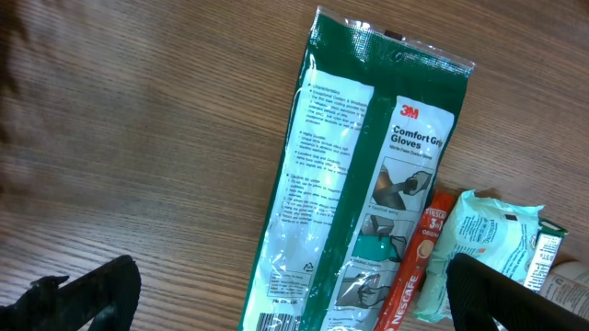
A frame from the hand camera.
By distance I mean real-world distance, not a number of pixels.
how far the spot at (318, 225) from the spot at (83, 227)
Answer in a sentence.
It's about 18.2 centimeters.

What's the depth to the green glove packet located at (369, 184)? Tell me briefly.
Around 23.4 centimeters.

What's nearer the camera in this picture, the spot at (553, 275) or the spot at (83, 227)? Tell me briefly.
the spot at (83, 227)

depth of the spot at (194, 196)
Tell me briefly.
Depth: 23.4 centimeters.

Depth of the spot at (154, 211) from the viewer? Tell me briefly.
Approximately 23.2 centimeters.

